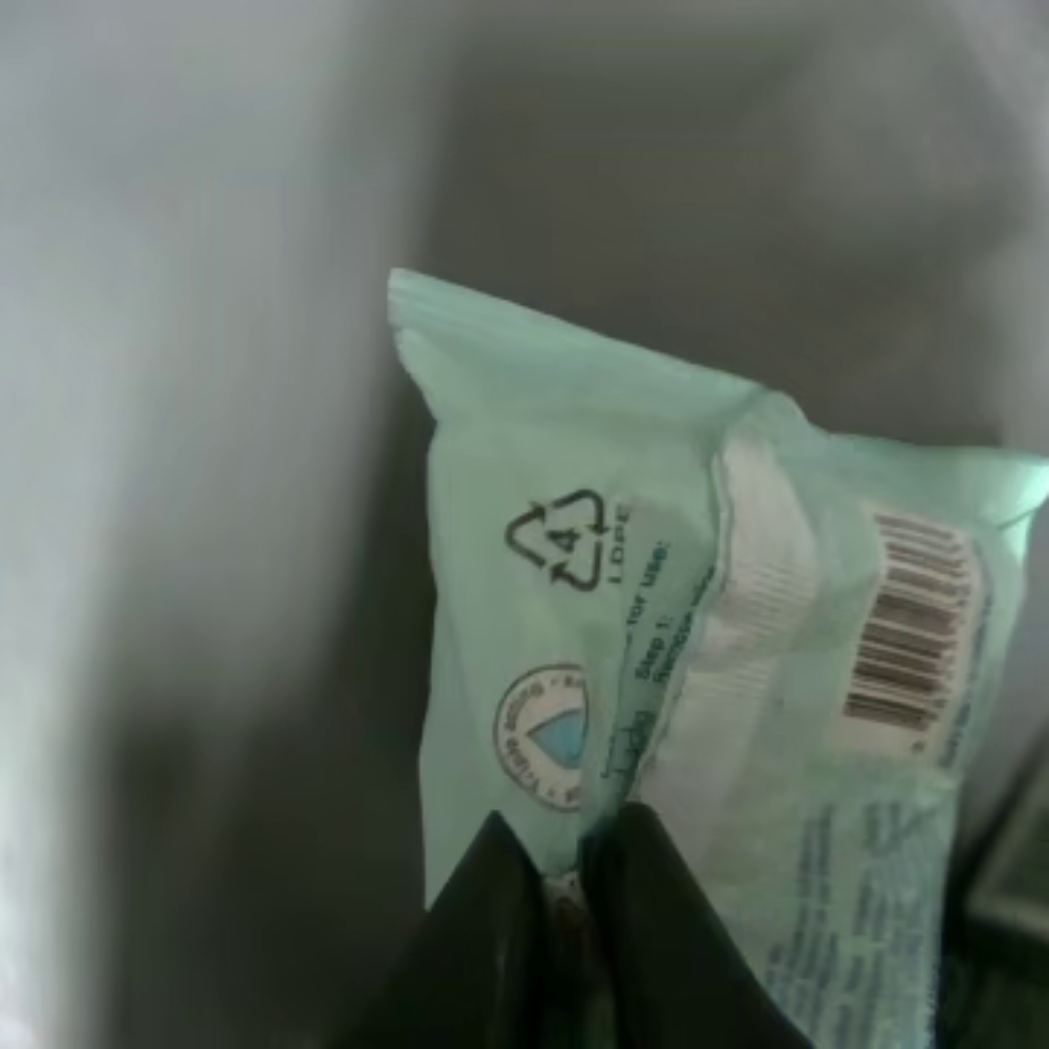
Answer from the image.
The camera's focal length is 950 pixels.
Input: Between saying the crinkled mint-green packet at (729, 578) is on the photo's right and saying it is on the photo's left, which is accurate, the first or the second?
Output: the first
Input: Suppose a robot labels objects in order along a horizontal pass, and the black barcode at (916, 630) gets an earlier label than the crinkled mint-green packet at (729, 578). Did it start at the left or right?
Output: right
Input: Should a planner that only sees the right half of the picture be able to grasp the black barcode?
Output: yes
